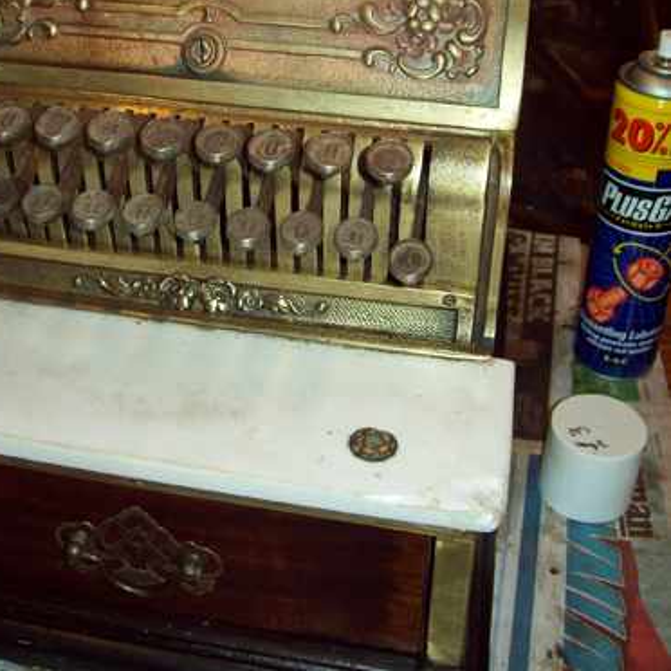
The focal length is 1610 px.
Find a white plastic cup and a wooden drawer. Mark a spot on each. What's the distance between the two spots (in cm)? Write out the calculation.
White plastic cup: at (592, 457), depth ≈ 105.0 cm
Wooden drawer: at (242, 574), depth ≈ 95.9 cm
Gap in the image plane ≈ 23.3 cm
Depth gap = 105.0 - 95.9 = 9.1 cm
Total distance = √(gap in the image plane² + depth gap²) = √(23.3² + 9.1²) = 25.0 cm
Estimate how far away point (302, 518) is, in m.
0.92
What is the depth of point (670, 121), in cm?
106.1
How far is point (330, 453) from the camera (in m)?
0.91
